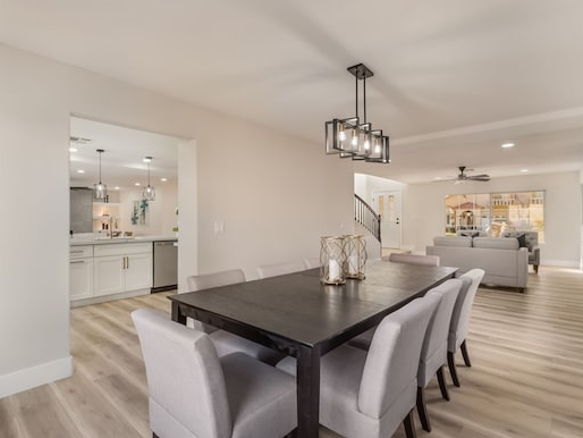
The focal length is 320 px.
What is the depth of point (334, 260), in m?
2.326
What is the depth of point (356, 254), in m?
2.488
